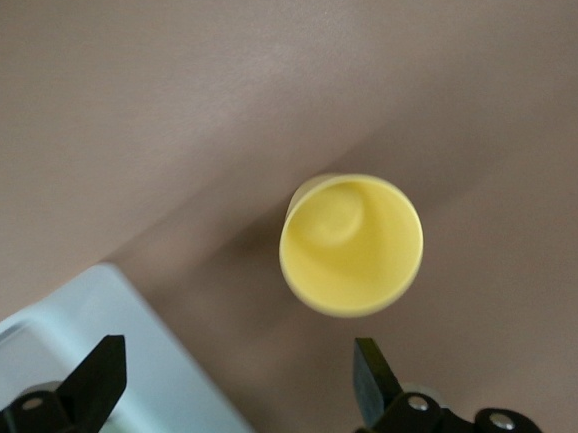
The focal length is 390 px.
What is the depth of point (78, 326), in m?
0.21
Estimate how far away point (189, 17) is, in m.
0.26
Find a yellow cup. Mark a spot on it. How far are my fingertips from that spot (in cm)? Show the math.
Where the fingertips would meet: at (241, 343), depth: about 16.4 cm
Yellow cup: at (352, 245), depth: about 28.1 cm
Ahead = object depth - fingertip depth = 28.1 - 16.4 = 11.7 cm
Right of the fingertips: about 7.3 cm
Down from the fingertips: about -2.7 cm
Distance = sqrt(ahead^2 + right^2 + down^2) = sqrt(11.7^2 + 7.3^2 + (-2.7)^2) = 14.1 cm
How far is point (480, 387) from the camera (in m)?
0.32
